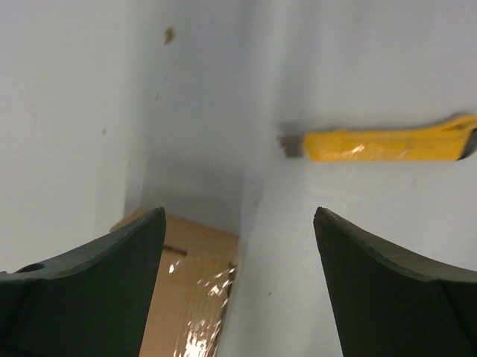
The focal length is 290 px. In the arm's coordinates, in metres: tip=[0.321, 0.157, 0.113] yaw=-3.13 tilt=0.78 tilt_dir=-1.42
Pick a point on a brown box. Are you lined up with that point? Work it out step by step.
Brown box: at (196, 274)
Where the gripper would land if lowered vertically: (257, 186)
Error right in the image: about -0.039 m
Error up in the image: about -0.056 m
Image right, in the arm's axes = (cos(yaw), sin(yaw)) = (cos(-3.13), sin(-3.13)) = (-1.000, -0.012)
Image up, in the arm's axes = (-sin(yaw), cos(yaw)) = (0.012, -1.000)
Move = error right * image right + error up * image up = -0.039 * (-1.000, -0.012) + (-0.056) * (0.012, -1.000) = (0.038, 0.056) m
New position = tip + move = (0.321, 0.157) + (0.038, 0.056) = (0.359, 0.213) m
Distance to move = sqrt(0.038^2 + 0.056^2) = 0.068 m
Lined up (within 0.02 m)? 0.068 >= 0.02, so no
